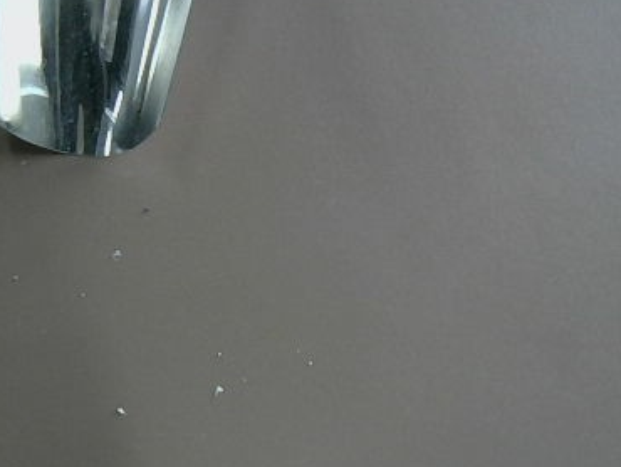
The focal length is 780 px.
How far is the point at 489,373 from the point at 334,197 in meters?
0.096

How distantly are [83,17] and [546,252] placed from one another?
200mm

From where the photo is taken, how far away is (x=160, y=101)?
0.288 m

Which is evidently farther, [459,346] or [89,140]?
[459,346]

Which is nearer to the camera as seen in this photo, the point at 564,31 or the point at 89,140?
the point at 89,140

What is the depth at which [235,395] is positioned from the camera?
311 millimetres

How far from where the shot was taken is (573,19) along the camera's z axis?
0.316 m

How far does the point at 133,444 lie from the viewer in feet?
1.014

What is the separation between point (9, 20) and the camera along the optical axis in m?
0.280

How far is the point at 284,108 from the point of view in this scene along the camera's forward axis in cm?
31.1

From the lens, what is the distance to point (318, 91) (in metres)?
0.311

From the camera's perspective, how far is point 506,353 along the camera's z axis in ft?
1.035

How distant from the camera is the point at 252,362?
12.24 inches

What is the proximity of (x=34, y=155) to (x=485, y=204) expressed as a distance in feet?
0.591

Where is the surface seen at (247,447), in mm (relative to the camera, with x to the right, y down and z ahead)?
(-25, 86, 311)

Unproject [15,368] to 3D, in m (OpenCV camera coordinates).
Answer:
(-0.116, 0.053, 0.307)

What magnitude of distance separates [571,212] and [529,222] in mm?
18

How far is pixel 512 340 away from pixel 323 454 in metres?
0.090

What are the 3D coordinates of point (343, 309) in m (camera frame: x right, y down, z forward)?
(0.013, 0.031, 0.312)

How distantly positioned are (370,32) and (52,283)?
16.0 centimetres

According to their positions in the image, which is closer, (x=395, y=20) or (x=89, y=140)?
(x=89, y=140)
